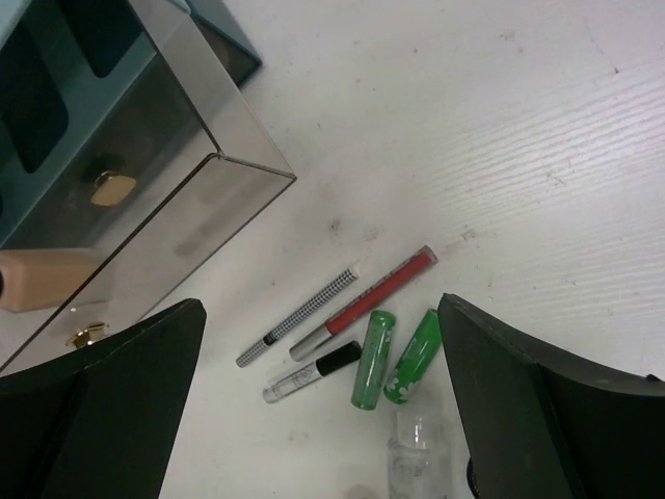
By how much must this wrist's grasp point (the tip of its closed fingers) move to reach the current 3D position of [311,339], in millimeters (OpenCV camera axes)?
(-12, 46, 160)

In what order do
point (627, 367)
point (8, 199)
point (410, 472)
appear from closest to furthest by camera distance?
point (627, 367), point (410, 472), point (8, 199)

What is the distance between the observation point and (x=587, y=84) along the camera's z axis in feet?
0.799

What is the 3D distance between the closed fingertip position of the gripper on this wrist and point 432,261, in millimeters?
146

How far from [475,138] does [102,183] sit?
29.7 centimetres

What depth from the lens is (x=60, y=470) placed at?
72 millimetres

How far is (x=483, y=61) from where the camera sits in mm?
269

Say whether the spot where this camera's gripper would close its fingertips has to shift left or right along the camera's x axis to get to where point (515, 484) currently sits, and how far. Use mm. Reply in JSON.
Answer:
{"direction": "right", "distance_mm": 44}

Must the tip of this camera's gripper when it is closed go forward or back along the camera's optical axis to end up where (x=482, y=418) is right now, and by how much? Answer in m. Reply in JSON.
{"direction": "back", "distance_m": 0.043}

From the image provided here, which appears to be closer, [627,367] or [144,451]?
[144,451]

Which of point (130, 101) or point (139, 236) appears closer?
point (139, 236)

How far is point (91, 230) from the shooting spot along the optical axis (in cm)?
40.5

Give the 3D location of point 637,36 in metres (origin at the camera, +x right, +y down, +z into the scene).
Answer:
(0.174, -0.124, 0.234)

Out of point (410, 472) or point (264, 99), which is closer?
point (410, 472)

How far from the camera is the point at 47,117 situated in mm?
322

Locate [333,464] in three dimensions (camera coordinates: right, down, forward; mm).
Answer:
(-1, 161, 311)

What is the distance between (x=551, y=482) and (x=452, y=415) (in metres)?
0.215

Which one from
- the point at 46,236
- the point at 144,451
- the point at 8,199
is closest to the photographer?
the point at 144,451

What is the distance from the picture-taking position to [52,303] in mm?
259

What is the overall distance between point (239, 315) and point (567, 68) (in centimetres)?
29.6

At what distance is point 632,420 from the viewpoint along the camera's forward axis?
0.052m

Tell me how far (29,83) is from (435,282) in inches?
14.10

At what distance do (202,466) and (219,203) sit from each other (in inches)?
10.88

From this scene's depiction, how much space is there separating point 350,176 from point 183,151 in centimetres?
16.9

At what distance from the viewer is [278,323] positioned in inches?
13.12

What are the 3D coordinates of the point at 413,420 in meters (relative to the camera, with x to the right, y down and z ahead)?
(0.055, 0.117, 0.285)

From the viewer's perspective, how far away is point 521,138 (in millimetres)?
259
